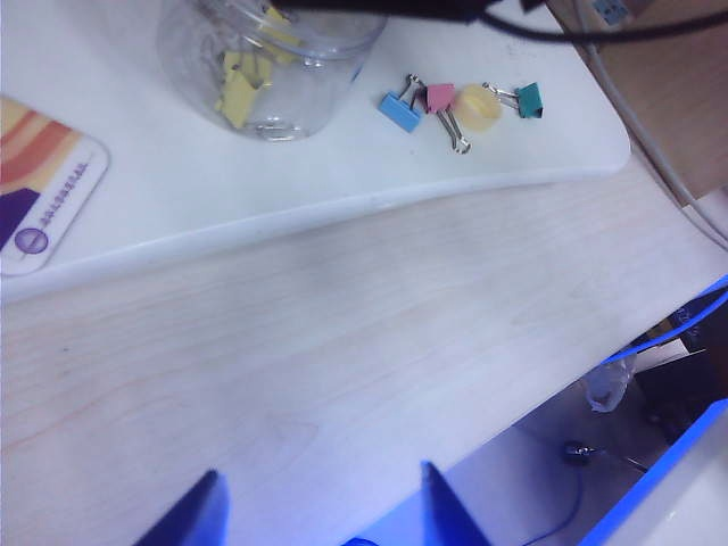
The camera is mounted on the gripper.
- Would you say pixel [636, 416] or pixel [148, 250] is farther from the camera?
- pixel [636, 416]
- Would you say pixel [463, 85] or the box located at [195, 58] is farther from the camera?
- pixel [463, 85]
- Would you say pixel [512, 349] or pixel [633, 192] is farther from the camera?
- pixel [633, 192]
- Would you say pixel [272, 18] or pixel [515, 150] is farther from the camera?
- pixel [515, 150]
